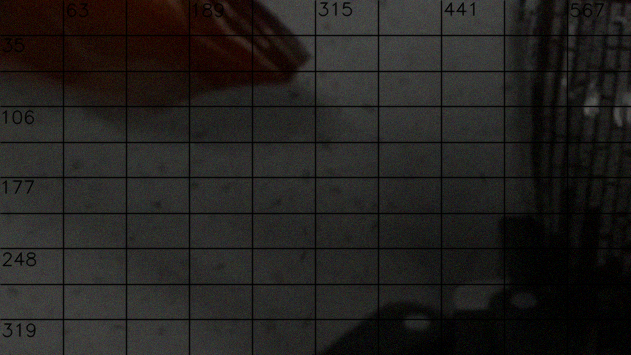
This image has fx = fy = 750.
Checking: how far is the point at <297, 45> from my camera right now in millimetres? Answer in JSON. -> {"answer_mm": 122}
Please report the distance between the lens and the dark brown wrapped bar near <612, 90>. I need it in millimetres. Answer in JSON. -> {"answer_mm": 128}
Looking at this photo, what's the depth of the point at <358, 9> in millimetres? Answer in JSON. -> {"answer_mm": 173}
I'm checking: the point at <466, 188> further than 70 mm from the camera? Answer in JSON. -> {"answer": true}
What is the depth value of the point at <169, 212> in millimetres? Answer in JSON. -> {"answer_mm": 194}
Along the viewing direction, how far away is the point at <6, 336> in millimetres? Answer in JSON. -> {"answer_mm": 212}
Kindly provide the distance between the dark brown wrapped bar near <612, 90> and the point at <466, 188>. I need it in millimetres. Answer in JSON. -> {"answer_mm": 53}
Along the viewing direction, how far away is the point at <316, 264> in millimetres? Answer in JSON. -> {"answer_mm": 187}
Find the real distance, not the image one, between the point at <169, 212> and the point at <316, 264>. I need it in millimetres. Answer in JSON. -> {"answer_mm": 39}
